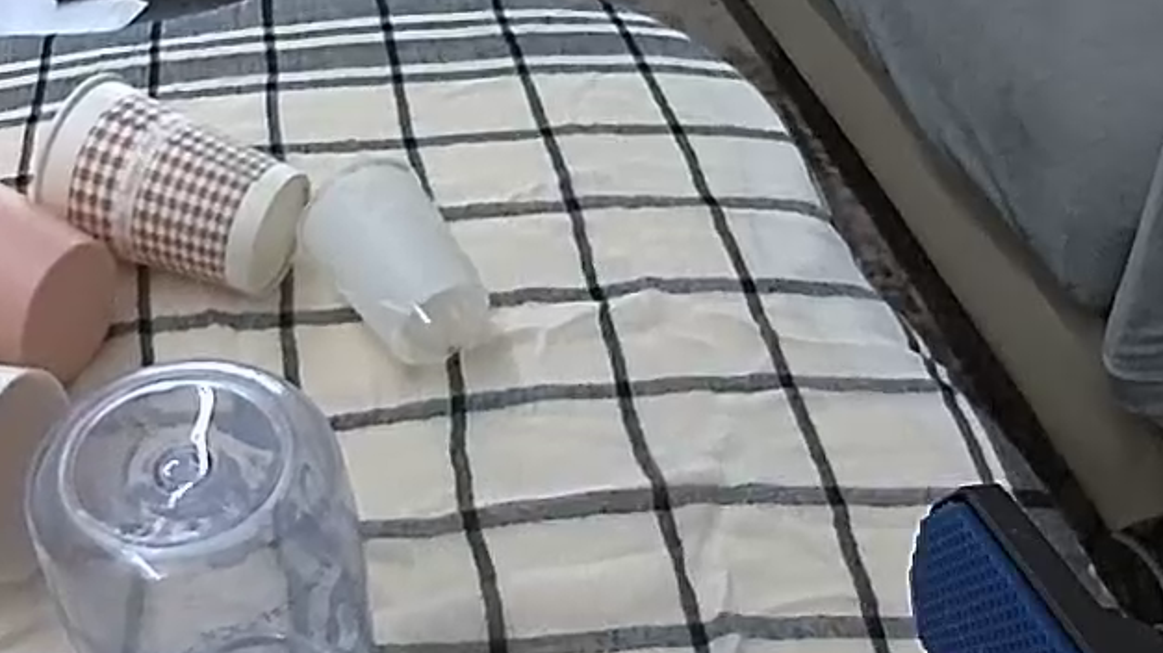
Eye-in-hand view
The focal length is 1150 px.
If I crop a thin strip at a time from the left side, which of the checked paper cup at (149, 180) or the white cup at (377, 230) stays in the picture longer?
the white cup
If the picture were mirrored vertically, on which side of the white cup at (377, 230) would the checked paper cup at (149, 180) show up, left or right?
left
